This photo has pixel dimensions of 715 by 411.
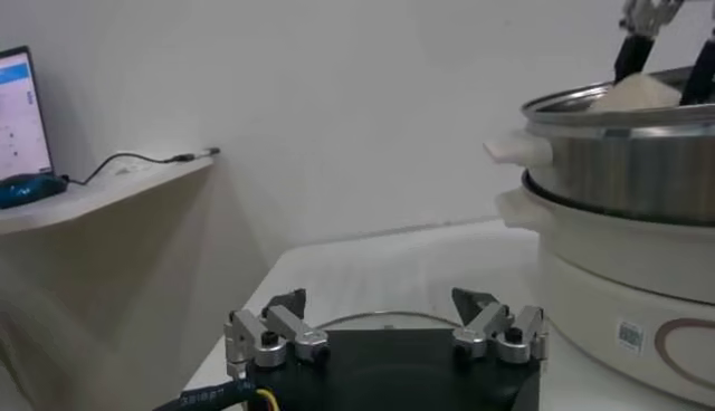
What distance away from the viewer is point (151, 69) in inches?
27.36

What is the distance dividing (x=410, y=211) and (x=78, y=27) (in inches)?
28.33

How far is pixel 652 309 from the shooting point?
0.832ft

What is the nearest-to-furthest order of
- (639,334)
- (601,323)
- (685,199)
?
1. (685,199)
2. (639,334)
3. (601,323)

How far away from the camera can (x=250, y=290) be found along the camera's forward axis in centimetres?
80.7

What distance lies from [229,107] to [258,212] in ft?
0.69

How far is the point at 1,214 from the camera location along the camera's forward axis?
0.45 metres

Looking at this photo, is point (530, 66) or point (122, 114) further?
point (122, 114)

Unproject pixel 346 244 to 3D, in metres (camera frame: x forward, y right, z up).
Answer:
(0.708, -0.021, -0.062)

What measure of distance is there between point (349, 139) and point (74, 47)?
563 millimetres

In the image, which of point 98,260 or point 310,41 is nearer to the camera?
point 310,41

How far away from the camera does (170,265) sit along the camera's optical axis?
817 millimetres

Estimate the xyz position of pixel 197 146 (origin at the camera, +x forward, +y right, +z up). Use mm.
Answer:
(727, -318, 128)

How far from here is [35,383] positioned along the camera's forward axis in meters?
0.99

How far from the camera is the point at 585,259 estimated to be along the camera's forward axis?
292 mm

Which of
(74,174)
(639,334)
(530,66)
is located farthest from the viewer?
(74,174)

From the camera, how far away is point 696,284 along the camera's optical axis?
0.760 ft

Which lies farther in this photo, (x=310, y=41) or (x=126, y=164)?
(x=126, y=164)

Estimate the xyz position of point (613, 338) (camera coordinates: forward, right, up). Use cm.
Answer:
(28.3, 19.9, -9.9)

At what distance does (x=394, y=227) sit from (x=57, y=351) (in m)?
0.94

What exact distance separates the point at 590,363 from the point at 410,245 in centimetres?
35.3

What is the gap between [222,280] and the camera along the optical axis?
81.0 cm

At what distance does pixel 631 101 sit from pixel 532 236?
12.03 inches
